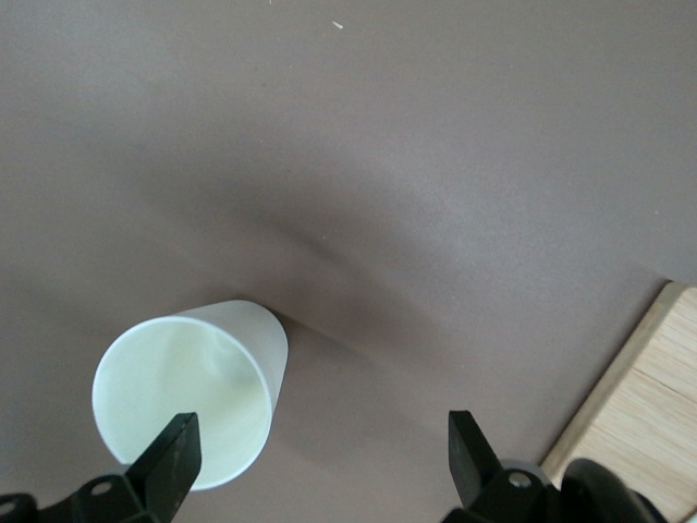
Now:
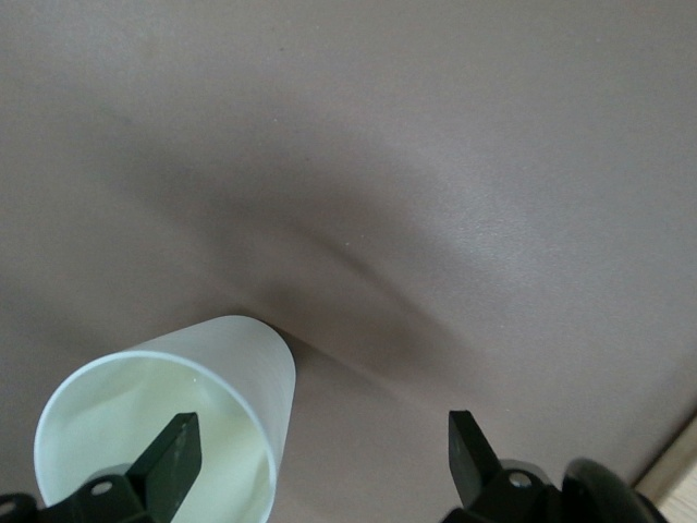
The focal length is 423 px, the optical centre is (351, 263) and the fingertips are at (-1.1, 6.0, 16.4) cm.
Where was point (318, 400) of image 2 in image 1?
[308, 367]
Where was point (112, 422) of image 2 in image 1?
[144, 384]
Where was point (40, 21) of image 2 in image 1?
[70, 72]
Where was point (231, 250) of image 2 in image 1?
[231, 247]
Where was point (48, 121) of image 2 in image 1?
[78, 151]
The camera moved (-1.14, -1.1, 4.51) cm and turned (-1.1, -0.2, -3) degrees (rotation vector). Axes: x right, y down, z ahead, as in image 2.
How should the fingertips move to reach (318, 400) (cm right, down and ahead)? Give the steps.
Match in image 1: (308, 367)
Lens distortion: small
Corrected for the turn = (308, 367) rotated by (1.1, 0.2, 3) degrees = (305, 356)
Shift in y = 356 - 400 = -44 px
Pixels from centre = 356 - 263 = 93 px
Depth = (focal length * move down - pixels from centre * move ahead) / shift = (423 * (-1.1) - 93 * 4.51) / (-44) = (-465.3 - 419.43) / (-44) = -884.73 / (-44) = 20.1 cm
Right of the camera = (x - centre x) * depth / focal length = (318 - 351) * 20.1 / 423 = -1.6 cm
Down from the camera = (y - centre y) * depth / focal length = (400 - 263) * 20.1 / 423 = 6.5 cm
Offset = (right, down, depth) - fingertips = (-1.6, 6.5, 20.1) - (-1.1, 6.0, 16.4) = (-0.5, 0.5, 3.7) cm
Would closing now pinch that exact spot? no
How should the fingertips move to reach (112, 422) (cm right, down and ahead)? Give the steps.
Match in image 1: (144, 384)
Lens distortion: small
Corrected for the turn = (144, 384) rotated by (1.1, 0.2, 3) degrees = (141, 364)
Shift in y = 364 - 422 = -58 px
Pixels from centre = 364 - 263 = 101 px
Depth = (focal length * move down - pixels from centre * move ahead) / shift = (423 * (-1.1) - 101 * 4.51) / (-58) = (-465.3 - 455.51) / (-58) = -920.81 / (-58) = 15.9 cm
Right of the camera: about -9.1 cm
Down from the camera: about 6.1 cm
Offset = (right, down, depth) - fingertips = (-9.1, 6.1, 15.9) - (-1.1, 6.0, 16.4) = (-8.0, 0.1, -0.5) cm
Would closing now pinch that exact spot? no
